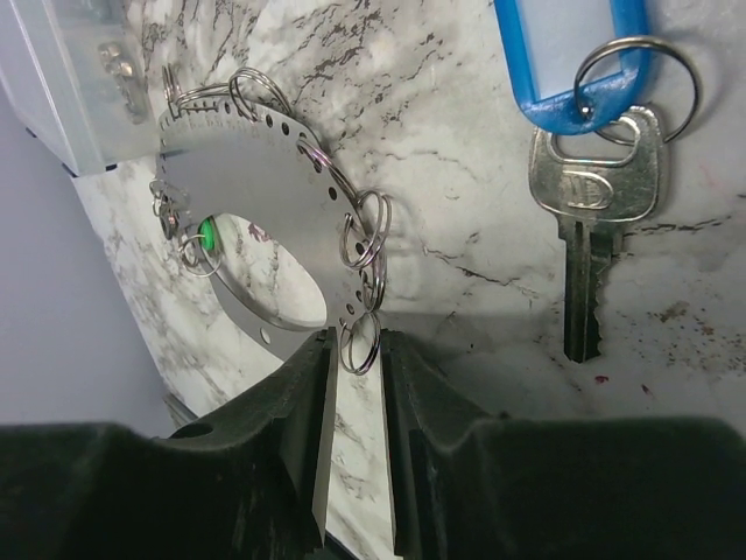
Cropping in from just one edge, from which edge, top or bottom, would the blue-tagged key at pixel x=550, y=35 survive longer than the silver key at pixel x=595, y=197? bottom
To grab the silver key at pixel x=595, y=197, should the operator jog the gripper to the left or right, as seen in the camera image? right
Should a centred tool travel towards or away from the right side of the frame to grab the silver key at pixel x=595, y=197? towards
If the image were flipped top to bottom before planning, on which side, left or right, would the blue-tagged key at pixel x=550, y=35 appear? right
